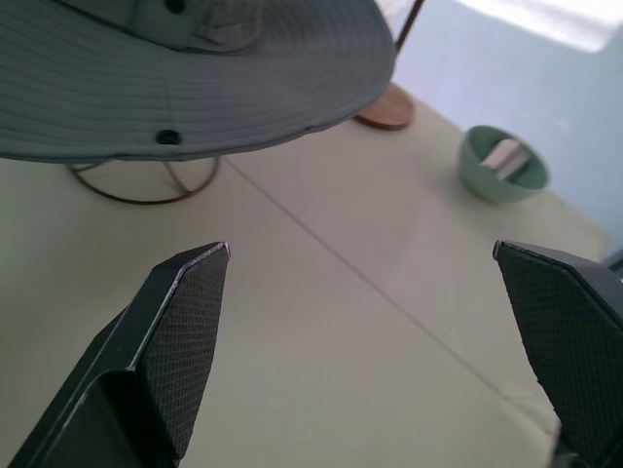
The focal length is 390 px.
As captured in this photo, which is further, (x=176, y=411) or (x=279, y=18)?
(x=279, y=18)

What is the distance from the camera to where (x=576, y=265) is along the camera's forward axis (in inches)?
2.95

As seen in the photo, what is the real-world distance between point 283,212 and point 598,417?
38.4 centimetres

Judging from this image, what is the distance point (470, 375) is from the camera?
1.187 feet

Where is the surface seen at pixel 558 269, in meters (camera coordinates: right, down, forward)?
(0.050, 0.007, 0.076)

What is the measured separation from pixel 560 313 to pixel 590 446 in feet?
0.076

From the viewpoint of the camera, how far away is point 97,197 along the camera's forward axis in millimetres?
379

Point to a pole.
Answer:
(384, 110)

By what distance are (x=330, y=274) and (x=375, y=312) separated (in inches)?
2.31

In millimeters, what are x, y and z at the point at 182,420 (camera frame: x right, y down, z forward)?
(-23, 34, 69)

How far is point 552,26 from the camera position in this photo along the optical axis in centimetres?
69.3

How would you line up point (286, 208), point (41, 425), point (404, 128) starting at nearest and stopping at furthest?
point (41, 425), point (286, 208), point (404, 128)

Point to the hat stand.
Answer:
(136, 202)

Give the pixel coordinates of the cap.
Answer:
[196,88]

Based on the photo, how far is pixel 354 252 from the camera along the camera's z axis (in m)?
0.429

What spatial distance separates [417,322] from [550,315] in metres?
0.323

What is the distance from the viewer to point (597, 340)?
65 mm

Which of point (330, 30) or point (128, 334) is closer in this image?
point (128, 334)

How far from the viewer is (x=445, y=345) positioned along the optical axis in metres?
0.376

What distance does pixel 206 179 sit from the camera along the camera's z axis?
0.436 m
